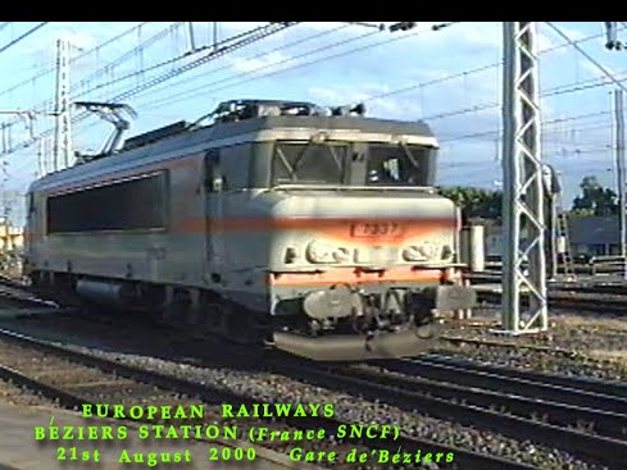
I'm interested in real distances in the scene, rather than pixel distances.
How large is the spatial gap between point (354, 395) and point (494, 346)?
493 cm

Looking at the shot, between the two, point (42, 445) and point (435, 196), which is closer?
point (42, 445)

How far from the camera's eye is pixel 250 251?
12962 mm

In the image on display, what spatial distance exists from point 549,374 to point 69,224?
36.6 ft

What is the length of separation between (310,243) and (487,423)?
13.0ft

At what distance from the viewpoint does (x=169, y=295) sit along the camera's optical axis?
15682 millimetres

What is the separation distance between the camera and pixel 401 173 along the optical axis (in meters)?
14.0

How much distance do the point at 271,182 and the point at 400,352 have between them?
8.75 feet

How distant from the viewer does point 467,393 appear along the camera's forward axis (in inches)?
433

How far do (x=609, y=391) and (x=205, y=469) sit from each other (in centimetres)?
549

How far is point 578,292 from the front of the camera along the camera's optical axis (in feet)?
91.8

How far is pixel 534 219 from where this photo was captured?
17.7m

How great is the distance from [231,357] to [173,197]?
2.41 m

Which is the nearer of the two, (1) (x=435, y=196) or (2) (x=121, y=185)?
(1) (x=435, y=196)

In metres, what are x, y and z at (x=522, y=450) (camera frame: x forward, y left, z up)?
(8.48, -1.66, -1.71)

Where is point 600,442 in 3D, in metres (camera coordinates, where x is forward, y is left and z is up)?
(8.13, -2.19, -1.58)

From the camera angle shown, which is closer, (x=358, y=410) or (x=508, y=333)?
(x=358, y=410)

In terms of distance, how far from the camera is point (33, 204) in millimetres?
23939

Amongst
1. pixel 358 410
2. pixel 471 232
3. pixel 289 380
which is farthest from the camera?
pixel 471 232

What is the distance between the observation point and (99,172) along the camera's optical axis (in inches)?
738

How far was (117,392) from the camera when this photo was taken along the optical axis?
11995 millimetres

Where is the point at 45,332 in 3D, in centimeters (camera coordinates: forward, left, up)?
(1960, 491, -179)

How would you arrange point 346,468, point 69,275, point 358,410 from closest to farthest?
point 346,468 < point 358,410 < point 69,275
